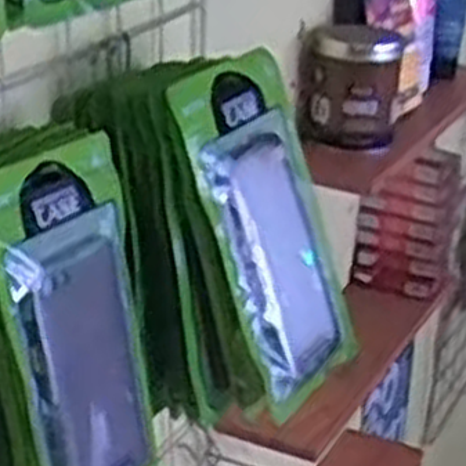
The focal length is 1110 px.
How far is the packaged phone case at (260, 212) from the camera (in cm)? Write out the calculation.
Endpoints: (215, 60), (301, 405)
True size ≈ 21.9 cm
Size in the image = √((301 − 215)² + (405 − 60)²) = 356 px
Depth = focal length × true size / size in the image = 1110 × 21.9 / 356 = 68.3 cm
